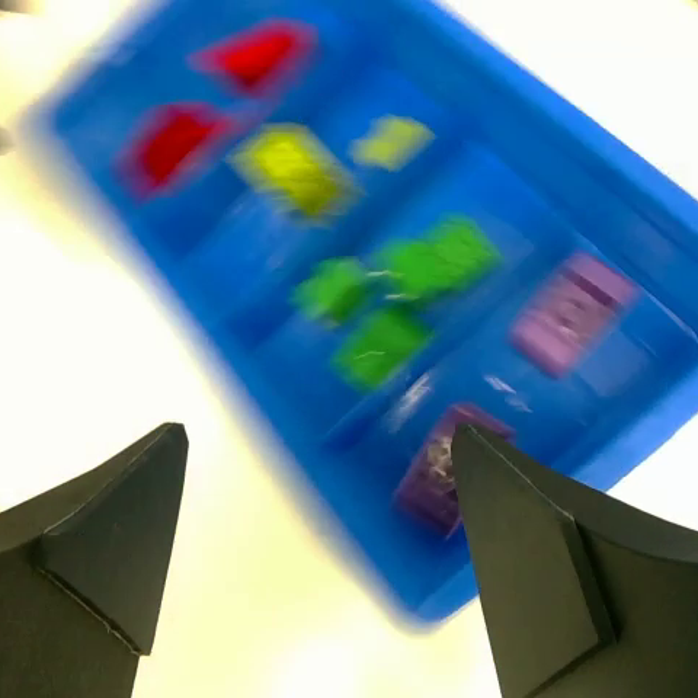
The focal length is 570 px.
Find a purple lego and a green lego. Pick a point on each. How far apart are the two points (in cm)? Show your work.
Purple lego: at (585, 297), depth ~ 28.9 cm
Green lego: at (391, 335), depth ~ 31.4 cm
Difference in the image plane ~ 9.7 cm
Depth difference = 31.4 - 28.9 = 2.5 cm
Total distance = sqrt(difference in the image plane**2 + depth difference**2) = sqrt(9.7**2 + 2.5**2) = 10.0 cm
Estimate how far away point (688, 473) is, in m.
0.282
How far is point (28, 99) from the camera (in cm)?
45.2
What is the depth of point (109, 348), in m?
0.387
